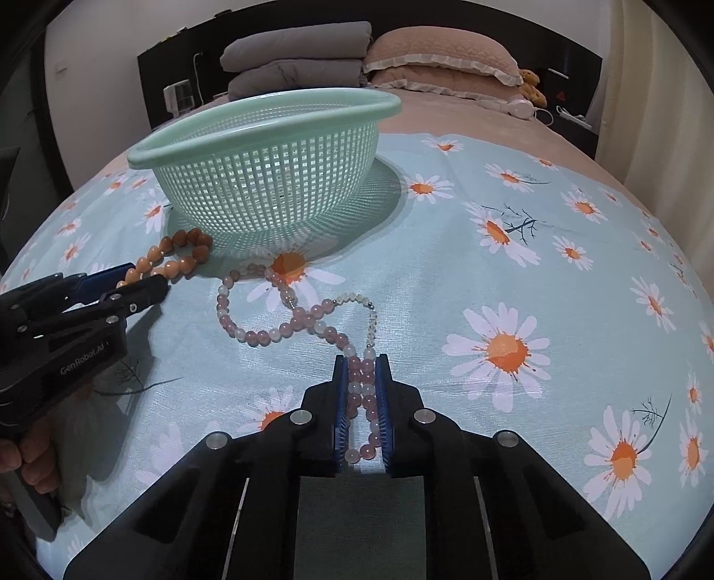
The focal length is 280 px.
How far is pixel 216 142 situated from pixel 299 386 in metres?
0.113

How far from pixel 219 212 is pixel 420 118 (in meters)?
0.462

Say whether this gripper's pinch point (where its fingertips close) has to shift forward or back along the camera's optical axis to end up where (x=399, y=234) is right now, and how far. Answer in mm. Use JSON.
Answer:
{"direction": "forward", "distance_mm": 44}

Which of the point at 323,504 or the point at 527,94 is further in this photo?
the point at 527,94

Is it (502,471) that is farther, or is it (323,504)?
(323,504)

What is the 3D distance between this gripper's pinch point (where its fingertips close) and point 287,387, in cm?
3.6

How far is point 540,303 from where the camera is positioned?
0.137m

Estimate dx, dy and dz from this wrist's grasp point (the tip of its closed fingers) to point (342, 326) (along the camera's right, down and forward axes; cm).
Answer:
(-0.8, -2.2, 0.1)

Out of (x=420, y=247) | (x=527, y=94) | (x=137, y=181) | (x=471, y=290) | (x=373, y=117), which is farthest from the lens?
(x=527, y=94)

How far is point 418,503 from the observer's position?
0.078 meters

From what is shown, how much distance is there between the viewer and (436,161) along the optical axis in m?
0.266

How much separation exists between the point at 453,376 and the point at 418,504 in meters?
0.057

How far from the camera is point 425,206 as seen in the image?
7.76 inches

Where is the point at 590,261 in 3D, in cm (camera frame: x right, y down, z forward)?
(19.5, -3.0, 16.5)

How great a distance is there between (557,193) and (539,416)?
277 mm

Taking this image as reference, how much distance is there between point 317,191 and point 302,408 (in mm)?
122

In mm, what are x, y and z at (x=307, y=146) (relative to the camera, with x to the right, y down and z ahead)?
(-24, -75, 120)

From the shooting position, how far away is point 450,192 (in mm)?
216

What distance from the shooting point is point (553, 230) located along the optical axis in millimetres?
189

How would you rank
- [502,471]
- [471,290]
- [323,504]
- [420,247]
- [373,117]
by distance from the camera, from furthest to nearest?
[420,247], [471,290], [373,117], [323,504], [502,471]

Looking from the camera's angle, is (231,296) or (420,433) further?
(231,296)

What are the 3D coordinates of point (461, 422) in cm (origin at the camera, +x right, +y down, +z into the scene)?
(4.3, 5.1, 9.8)

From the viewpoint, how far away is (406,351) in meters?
0.121

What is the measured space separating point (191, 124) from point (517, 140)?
1.703 feet

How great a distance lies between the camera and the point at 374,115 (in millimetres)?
123

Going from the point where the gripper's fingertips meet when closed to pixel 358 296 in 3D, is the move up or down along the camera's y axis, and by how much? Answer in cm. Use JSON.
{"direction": "up", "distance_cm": 3.7}

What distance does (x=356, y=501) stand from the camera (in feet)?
0.262
